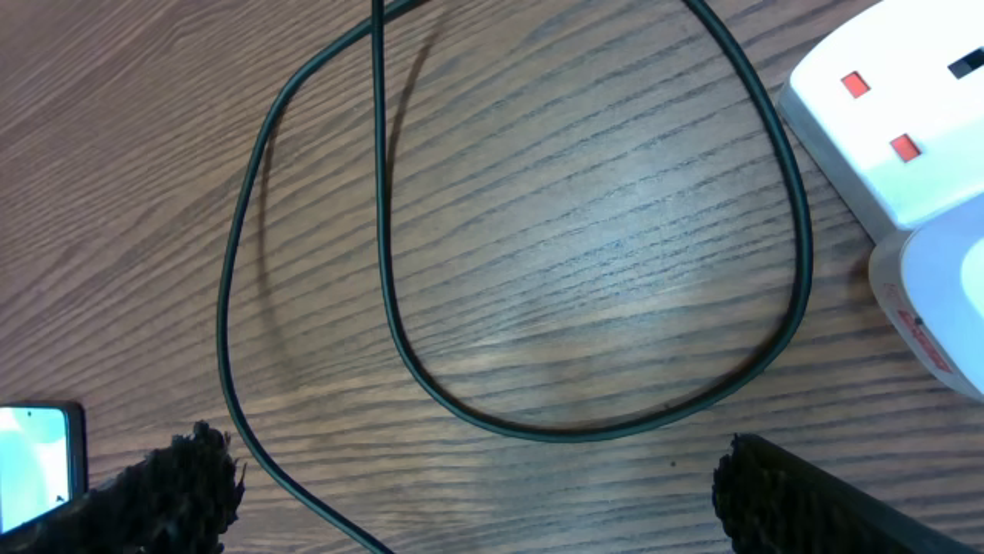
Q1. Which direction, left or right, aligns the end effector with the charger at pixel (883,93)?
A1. Right

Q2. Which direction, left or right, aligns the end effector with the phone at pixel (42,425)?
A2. Left

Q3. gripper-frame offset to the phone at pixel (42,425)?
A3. Left: 27.0 centimetres, down: 13.6 centimetres and forward: 16.0 centimetres

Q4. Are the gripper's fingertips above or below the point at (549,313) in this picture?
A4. Below

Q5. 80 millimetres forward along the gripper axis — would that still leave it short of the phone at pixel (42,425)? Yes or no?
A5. Yes

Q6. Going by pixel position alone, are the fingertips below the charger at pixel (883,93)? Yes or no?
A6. Yes

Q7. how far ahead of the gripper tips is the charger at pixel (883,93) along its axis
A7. Around 7.5 centimetres

